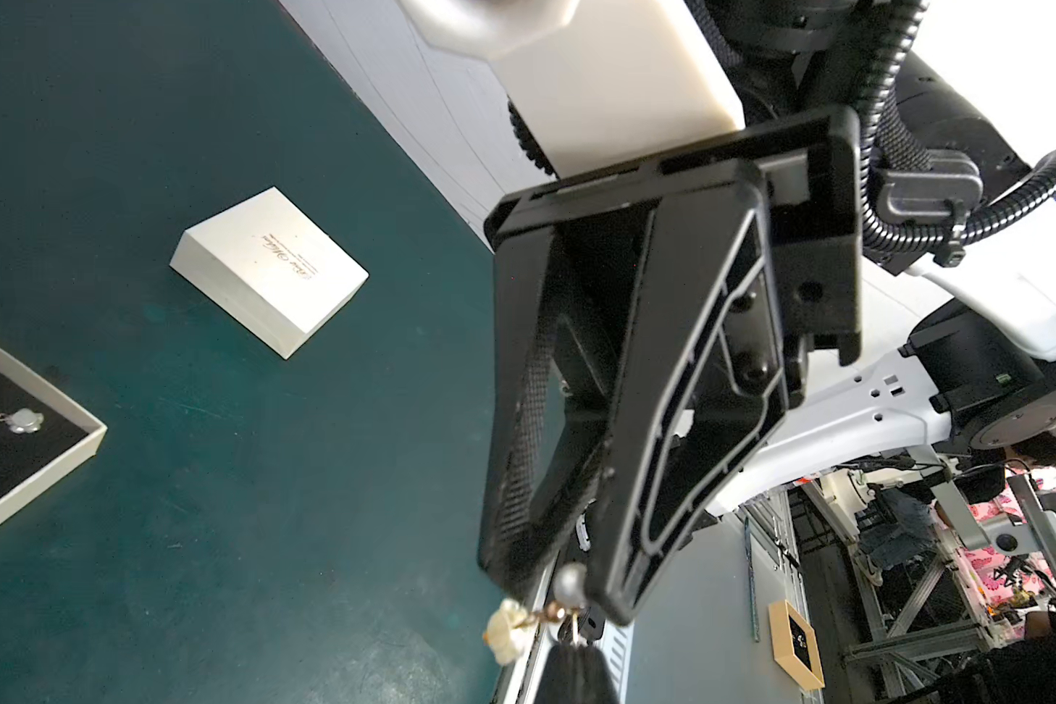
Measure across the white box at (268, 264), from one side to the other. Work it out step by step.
True span ≈ 9.5 cm
Edge pixels: (225, 311), (310, 219)
Apparent span = √((310 − 225)² + (311 − 219)²) = 125 px
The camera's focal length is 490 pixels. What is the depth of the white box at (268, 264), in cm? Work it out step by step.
Depth = focal length × true span / apparent span = 490 × 9.5 / 125 = 37.2 cm
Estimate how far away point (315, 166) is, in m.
0.471
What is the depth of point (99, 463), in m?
0.255
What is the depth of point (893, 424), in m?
0.362
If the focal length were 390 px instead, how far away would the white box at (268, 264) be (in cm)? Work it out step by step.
Depth = focal length × true span / apparent span = 390 × 9.5 / 125 = 29.6 cm
